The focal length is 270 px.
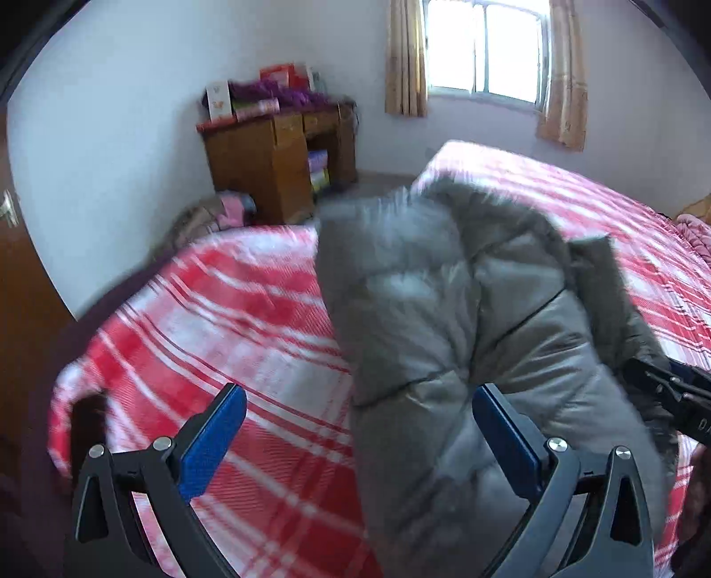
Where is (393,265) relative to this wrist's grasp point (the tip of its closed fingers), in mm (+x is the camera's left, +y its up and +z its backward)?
(-23, 61, -41)

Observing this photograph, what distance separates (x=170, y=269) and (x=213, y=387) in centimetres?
24.8

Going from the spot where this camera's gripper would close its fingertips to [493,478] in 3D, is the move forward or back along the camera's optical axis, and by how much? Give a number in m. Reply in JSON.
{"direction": "back", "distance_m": 0.039}

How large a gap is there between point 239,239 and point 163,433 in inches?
11.69

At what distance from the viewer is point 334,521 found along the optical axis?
0.136 m

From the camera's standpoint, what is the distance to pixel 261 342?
0.253m

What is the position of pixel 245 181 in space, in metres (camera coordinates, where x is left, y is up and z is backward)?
(0.681, 0.769, -1.476)

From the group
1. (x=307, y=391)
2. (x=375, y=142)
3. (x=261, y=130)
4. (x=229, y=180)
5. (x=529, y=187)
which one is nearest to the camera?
(x=307, y=391)

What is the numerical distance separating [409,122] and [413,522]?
257.3 centimetres

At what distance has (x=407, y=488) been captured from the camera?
9.8 cm

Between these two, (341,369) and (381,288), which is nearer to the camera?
(381,288)

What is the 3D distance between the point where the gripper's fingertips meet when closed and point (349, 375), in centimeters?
9.1

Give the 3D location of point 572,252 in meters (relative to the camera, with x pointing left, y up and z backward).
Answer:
(-0.213, 0.054, -0.210)

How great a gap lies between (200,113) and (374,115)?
147.3 cm

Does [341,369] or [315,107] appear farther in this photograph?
[315,107]

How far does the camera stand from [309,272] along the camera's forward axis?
311 millimetres

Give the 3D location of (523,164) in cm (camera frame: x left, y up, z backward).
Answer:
(-69.9, 59.9, -89.8)

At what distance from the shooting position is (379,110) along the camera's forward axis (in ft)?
6.486

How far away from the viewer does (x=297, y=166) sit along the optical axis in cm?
153.9

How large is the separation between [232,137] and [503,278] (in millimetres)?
1705

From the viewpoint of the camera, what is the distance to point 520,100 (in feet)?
4.965

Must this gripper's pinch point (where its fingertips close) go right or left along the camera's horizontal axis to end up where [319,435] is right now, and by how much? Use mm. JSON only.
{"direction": "left", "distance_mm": 27}

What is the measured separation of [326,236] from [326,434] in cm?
14.1

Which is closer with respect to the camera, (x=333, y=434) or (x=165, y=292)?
(x=333, y=434)

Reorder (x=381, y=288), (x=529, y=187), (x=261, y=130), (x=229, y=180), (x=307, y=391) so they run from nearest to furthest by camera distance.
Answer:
(x=381, y=288), (x=307, y=391), (x=529, y=187), (x=261, y=130), (x=229, y=180)

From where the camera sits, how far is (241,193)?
4.899 ft

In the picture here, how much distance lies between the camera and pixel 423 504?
92mm
